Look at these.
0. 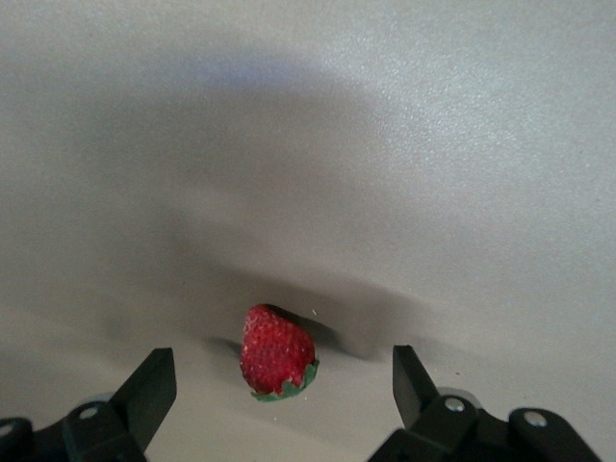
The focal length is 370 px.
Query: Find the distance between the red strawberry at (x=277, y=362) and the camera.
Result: About 13.4 cm from the camera.
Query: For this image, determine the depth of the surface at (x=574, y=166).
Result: Roughly 13.0 cm from the viewpoint.
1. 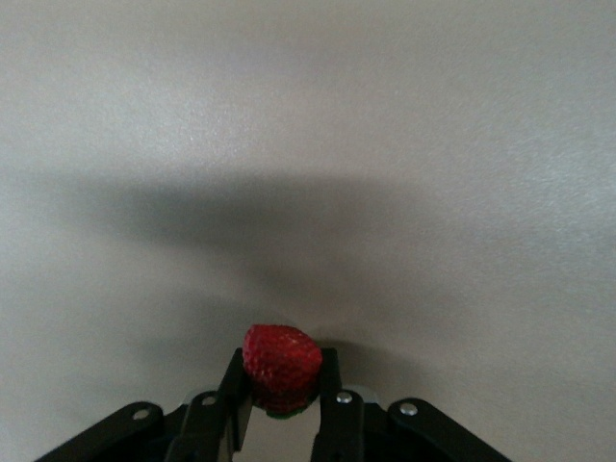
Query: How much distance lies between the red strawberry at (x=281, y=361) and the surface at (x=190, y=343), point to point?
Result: Around 6.8 cm, point to point.
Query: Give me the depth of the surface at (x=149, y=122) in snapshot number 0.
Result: It's 13.3 cm away.
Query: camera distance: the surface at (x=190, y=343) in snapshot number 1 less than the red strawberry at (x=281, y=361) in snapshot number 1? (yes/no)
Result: no
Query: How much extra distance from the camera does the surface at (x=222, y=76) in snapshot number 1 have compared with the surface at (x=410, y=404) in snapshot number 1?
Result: Roughly 5.4 cm farther from the camera.
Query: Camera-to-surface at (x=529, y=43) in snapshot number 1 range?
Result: Somewhere near 13.1 cm.
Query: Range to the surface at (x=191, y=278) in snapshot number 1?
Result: 17.6 cm from the camera.
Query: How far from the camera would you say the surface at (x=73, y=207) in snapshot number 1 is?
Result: Looks like 19.1 cm.
